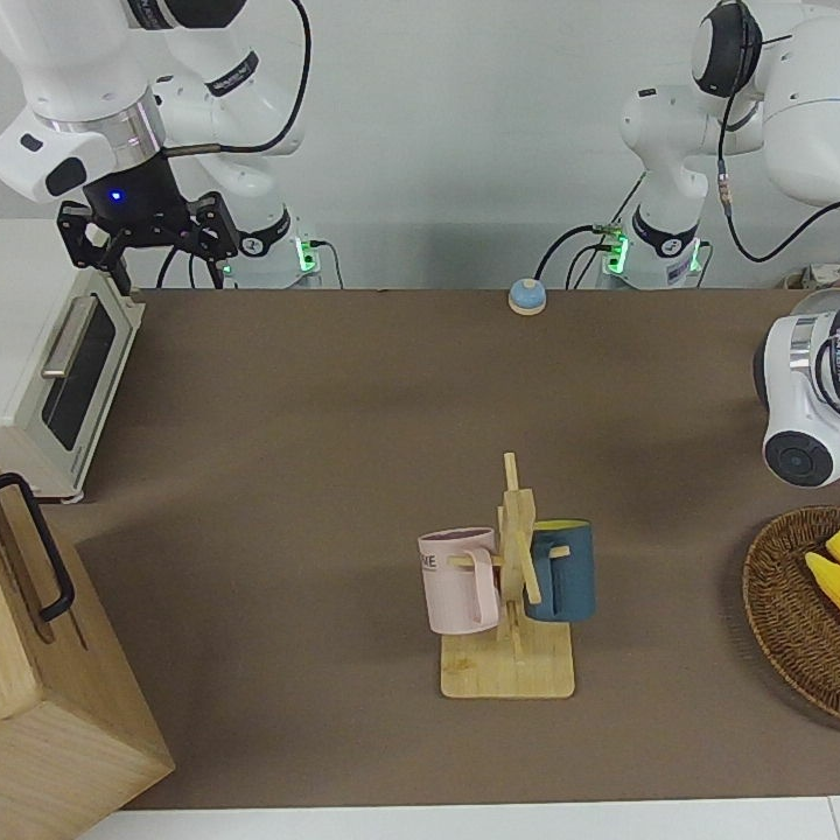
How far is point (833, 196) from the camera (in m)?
0.741
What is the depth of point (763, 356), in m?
0.774
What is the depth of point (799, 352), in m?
0.744
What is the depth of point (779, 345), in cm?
76.0
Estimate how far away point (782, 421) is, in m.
0.753
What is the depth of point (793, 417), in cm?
74.3
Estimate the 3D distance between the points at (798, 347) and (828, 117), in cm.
23.7
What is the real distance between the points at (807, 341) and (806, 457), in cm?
12.1
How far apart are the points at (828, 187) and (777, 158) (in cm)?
6.6
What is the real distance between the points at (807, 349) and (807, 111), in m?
0.248
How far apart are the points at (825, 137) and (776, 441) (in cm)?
31.7
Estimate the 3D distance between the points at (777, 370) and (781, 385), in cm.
1.7
